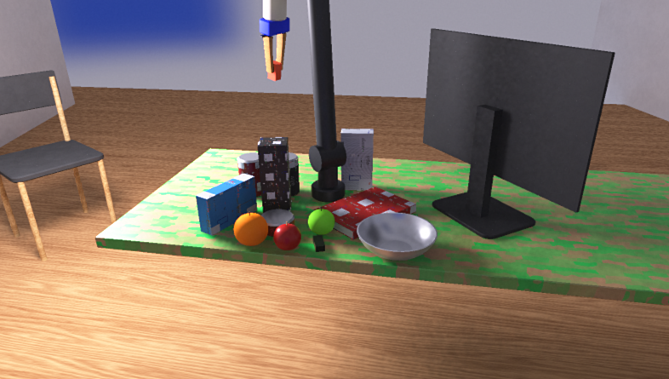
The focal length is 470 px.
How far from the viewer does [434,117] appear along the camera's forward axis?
4.249 feet

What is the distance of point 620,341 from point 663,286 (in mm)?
1080

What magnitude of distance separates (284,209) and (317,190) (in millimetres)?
144

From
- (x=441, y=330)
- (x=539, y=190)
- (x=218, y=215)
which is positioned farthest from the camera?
(x=441, y=330)

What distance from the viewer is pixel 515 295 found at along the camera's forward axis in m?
2.086

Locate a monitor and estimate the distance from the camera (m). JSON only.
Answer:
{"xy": [513, 121], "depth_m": 1.052}

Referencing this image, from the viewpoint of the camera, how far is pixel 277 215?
1143 millimetres

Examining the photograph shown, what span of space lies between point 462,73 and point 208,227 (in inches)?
28.45

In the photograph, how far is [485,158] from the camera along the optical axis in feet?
3.659

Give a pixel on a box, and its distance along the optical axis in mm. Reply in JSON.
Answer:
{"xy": [357, 158], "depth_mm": 1316}

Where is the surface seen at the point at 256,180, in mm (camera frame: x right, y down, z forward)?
(-214, -26, 1295)

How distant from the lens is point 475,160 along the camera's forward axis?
1147 mm

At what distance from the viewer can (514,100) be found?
1038 mm

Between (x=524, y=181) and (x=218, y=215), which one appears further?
(x=218, y=215)

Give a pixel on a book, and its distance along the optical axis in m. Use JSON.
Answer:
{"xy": [364, 208], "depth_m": 1.199}

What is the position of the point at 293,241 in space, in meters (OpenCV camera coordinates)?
(-0.091, 0.114, 1.032)

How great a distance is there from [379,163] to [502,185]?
0.392 metres

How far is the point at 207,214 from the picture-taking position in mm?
1104

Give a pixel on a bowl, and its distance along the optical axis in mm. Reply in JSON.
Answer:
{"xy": [397, 235], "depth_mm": 1100}

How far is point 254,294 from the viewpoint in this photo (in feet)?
6.941
